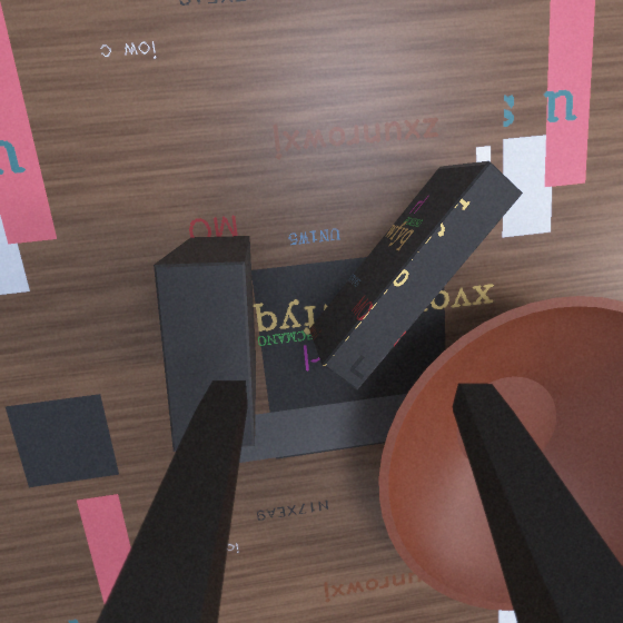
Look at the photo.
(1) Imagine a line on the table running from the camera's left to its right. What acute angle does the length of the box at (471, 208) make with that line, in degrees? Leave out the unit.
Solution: 51
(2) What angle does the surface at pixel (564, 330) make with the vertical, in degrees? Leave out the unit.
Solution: 50
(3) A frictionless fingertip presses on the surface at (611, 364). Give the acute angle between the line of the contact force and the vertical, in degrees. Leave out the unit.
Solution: 38
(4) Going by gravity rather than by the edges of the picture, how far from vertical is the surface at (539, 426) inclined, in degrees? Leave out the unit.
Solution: 90
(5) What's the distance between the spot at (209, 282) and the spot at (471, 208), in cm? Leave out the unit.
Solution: 10
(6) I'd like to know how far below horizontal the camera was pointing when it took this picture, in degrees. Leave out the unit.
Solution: 74
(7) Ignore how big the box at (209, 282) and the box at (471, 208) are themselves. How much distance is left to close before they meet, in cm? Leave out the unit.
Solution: 3
